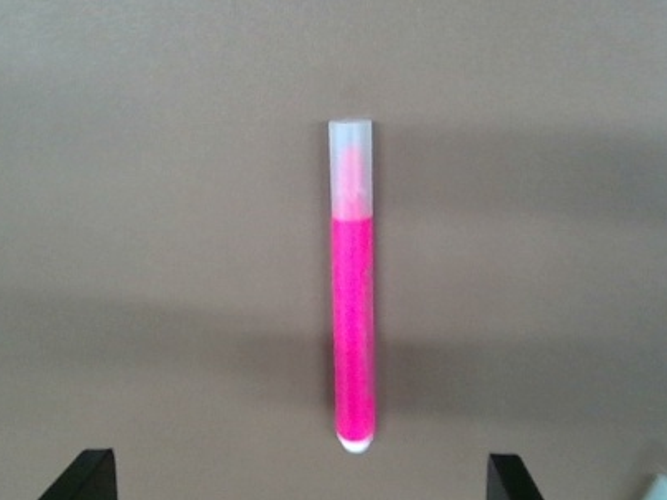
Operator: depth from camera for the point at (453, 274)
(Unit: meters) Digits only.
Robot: 0.249
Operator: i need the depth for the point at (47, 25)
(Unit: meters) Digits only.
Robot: 0.231
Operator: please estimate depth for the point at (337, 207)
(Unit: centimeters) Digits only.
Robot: 23.4
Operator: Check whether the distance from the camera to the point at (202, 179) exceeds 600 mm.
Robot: no
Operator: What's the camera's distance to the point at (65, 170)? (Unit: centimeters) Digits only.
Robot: 24.6
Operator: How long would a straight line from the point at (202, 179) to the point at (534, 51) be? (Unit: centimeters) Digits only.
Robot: 13.0
